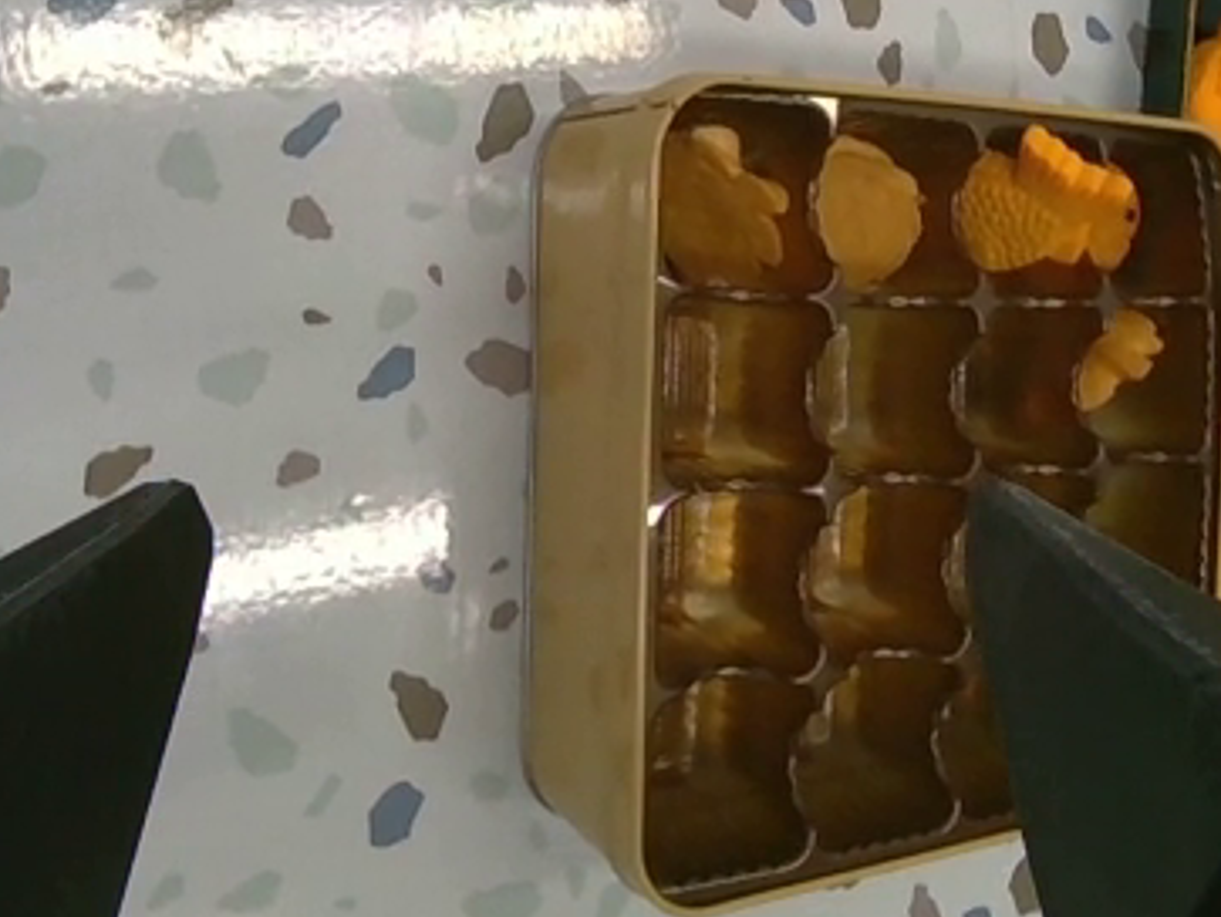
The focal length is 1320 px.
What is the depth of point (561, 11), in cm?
31.8
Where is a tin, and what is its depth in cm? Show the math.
Pixel: (598, 483)
Edge pixels: (873, 872), (893, 94)
Apparent span = √((893 - 873)² + (872 - 94)²) = 778 px
True span ≈ 18.0 cm
Distance = focal length · true span / apparent span = 1320 · 18.0 / 778 = 30.5 cm
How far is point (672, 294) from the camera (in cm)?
30.2
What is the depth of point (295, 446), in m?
0.291
